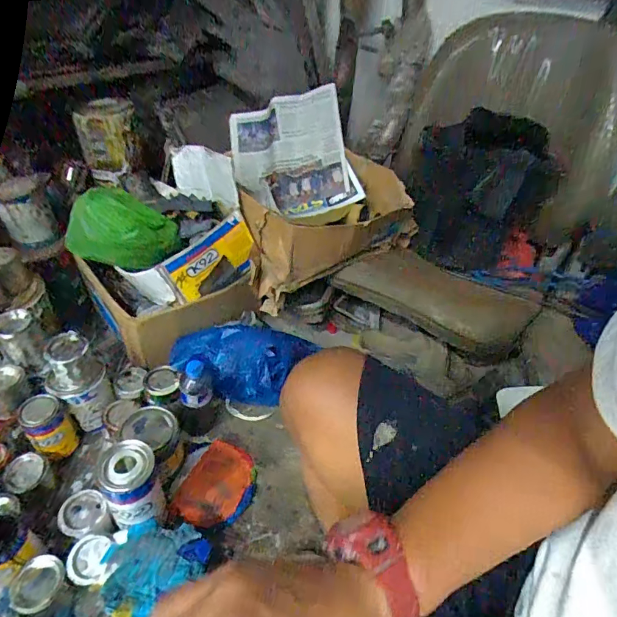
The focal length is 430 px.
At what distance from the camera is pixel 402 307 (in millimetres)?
1004

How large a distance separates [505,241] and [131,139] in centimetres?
101.6

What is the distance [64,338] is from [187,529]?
41.1cm

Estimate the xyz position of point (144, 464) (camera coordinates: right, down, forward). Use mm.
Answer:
(-252, 240, 664)

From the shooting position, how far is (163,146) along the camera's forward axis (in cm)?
125.6

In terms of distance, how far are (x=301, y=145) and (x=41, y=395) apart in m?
0.81

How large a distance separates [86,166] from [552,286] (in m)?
1.27

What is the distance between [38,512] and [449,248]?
997 millimetres

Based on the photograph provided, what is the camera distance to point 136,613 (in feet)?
1.94

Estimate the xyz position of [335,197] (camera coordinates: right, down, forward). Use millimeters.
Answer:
(64, -265, 1038)

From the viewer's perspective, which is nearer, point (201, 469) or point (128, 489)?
point (128, 489)

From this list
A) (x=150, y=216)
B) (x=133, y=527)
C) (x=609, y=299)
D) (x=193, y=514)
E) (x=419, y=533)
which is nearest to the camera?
(x=419, y=533)

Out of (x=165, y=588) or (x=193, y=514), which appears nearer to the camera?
(x=165, y=588)

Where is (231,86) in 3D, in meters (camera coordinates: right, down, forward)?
(-0.210, -0.608, 1.190)

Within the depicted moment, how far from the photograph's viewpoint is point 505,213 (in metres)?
0.93

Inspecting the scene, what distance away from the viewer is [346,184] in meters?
1.03

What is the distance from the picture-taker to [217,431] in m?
0.92

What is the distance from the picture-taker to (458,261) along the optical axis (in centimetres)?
107.7

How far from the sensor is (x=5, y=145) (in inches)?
42.12

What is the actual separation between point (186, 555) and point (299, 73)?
129.3 centimetres

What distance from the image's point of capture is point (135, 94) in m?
1.16

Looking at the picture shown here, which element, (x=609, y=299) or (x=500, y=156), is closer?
(x=500, y=156)

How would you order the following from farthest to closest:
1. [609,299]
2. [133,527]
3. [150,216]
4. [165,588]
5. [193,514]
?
[609,299]
[150,216]
[193,514]
[133,527]
[165,588]
